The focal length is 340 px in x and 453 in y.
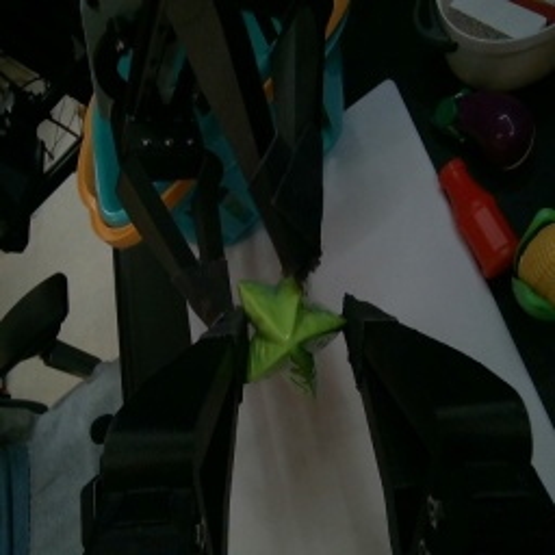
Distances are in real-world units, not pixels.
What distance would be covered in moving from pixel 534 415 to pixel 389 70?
29.1 centimetres

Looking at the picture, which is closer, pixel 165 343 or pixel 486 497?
pixel 486 497

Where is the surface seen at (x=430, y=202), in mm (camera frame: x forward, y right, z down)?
(320, 142, -52)

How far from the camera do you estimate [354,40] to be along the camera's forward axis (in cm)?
41.6

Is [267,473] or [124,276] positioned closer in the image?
[267,473]

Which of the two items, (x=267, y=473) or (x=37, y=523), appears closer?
(x=267, y=473)

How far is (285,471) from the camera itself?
12.22 inches

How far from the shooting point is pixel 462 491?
69mm

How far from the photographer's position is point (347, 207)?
1.169 feet

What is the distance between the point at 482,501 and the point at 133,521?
0.070 metres

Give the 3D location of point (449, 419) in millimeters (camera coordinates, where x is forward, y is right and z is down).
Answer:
(72, 36, 23)

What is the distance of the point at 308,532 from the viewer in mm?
287

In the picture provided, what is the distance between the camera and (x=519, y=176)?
0.953ft

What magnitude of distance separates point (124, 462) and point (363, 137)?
35.5cm

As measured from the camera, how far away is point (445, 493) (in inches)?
2.81

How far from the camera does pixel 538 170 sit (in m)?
0.285

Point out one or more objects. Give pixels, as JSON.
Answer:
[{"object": "star", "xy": [282, 330]}]

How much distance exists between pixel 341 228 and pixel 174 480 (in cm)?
30.3
